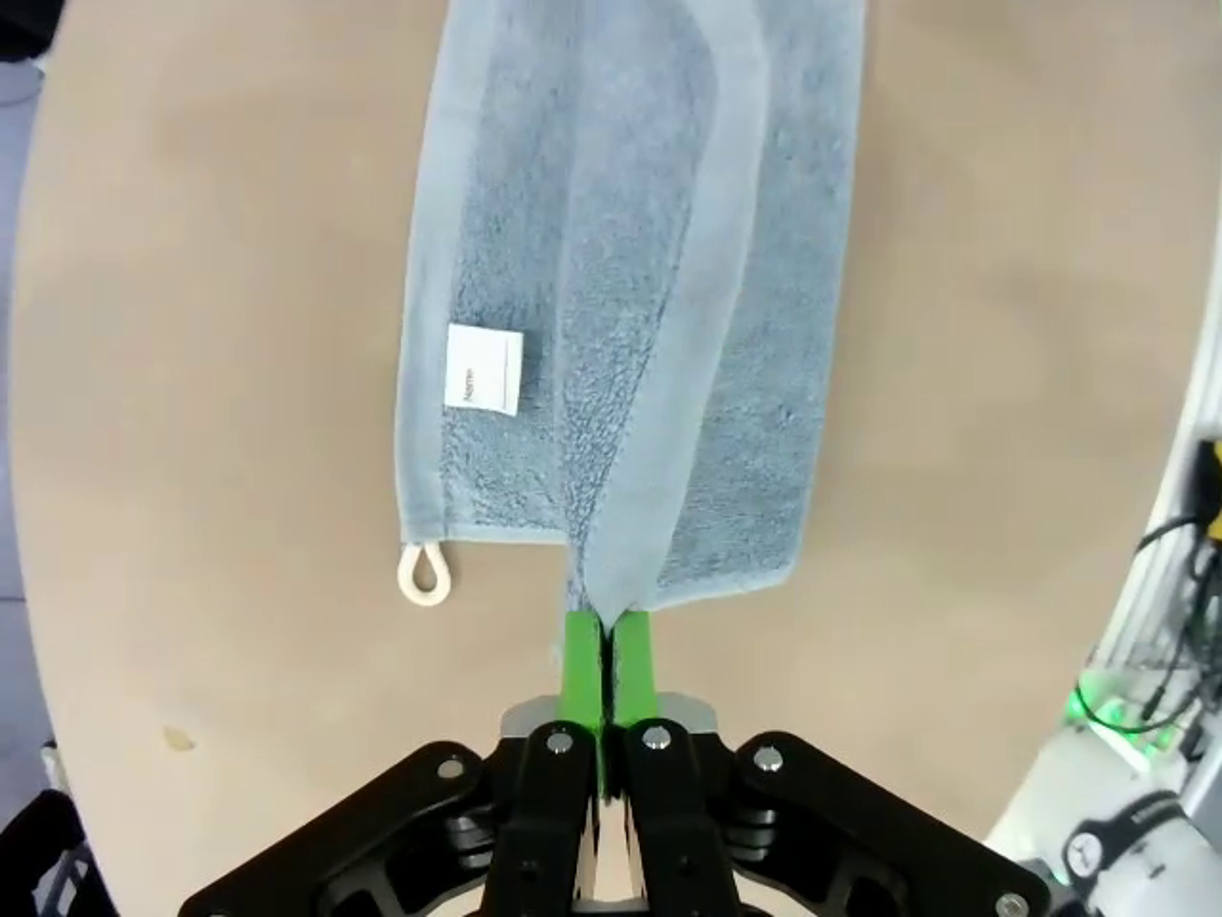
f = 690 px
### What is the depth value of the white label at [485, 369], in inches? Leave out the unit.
10

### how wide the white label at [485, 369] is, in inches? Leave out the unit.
1

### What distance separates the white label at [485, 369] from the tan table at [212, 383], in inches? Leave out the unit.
5

